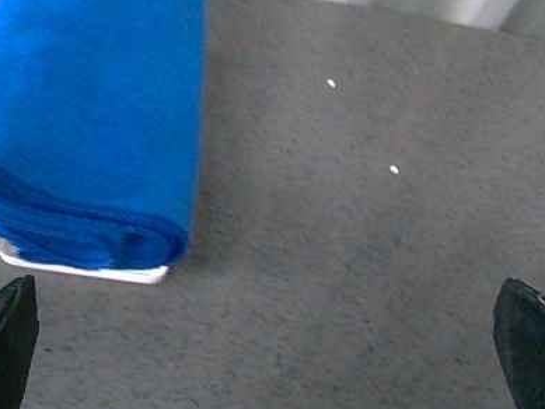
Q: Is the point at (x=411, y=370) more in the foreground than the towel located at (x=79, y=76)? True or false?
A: false
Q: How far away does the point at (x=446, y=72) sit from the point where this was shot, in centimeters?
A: It's roughly 57.8cm from the lens.
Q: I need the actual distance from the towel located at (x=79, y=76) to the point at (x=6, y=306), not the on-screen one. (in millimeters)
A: It's about 218mm.
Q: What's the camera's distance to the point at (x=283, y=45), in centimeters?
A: 54.6cm.
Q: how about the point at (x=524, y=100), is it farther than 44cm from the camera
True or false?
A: true
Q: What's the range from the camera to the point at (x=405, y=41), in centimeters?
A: Looks like 59.8cm.
